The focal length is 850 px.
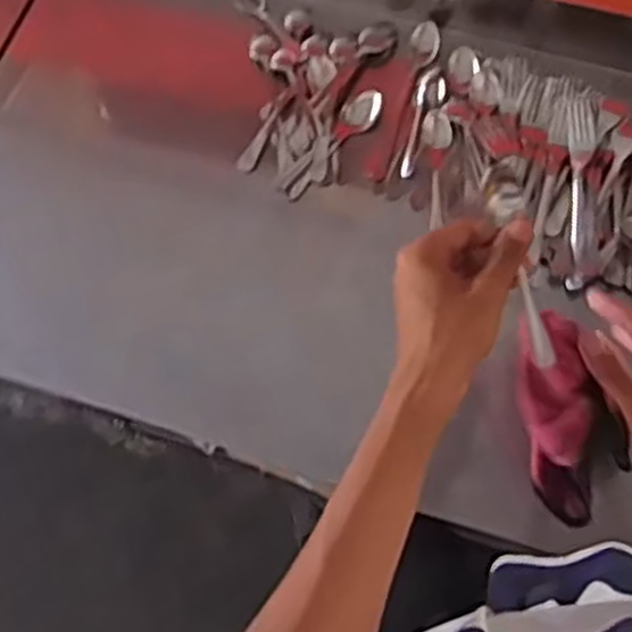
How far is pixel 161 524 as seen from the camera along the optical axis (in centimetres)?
159.6

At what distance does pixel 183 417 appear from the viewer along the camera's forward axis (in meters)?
0.829

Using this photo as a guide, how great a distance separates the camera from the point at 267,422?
82.8 centimetres

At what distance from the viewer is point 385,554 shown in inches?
18.80

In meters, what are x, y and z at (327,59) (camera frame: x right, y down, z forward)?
(0.013, -0.264, 0.850)

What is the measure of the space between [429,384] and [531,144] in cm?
40.6

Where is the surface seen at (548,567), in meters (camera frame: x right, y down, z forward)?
(0.178, 0.188, 0.657)

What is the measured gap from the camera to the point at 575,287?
75.7 centimetres

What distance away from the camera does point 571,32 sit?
0.860 metres

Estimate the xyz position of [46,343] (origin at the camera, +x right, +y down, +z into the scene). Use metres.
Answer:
(-0.246, 0.022, 0.820)

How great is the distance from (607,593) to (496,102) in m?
0.465

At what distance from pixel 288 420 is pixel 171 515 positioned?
0.833 meters

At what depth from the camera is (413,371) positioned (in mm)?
481

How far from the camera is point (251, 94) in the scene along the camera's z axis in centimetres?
89.0

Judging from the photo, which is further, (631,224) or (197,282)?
(197,282)

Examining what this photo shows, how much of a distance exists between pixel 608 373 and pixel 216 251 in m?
0.427

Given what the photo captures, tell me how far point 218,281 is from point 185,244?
0.048m

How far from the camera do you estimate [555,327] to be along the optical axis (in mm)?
649

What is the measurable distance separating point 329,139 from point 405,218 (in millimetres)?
112
